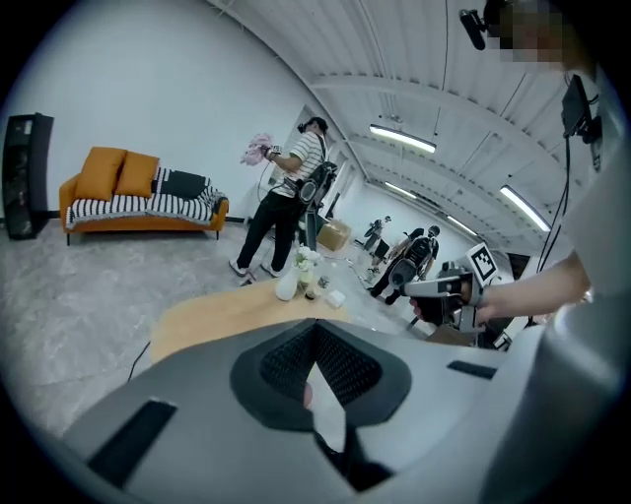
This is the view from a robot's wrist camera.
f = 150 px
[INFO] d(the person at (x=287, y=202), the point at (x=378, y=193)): 461 cm
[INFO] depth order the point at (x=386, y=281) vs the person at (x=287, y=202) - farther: The point at (x=386, y=281)
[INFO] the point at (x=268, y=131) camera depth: 190 cm
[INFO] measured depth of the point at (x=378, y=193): 478 cm
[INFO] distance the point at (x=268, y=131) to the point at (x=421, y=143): 238 cm
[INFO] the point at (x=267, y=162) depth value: 224 cm
